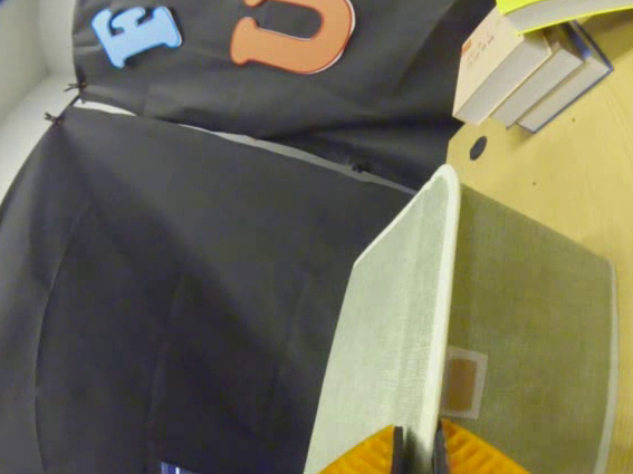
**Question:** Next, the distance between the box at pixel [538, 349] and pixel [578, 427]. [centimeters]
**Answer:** approx. 7.5 cm

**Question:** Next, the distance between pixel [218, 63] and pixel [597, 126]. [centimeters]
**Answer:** approx. 91.4 cm

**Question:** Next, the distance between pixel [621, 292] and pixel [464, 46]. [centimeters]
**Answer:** approx. 58.9 cm

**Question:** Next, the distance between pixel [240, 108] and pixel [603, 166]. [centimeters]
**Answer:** approx. 95.6 cm

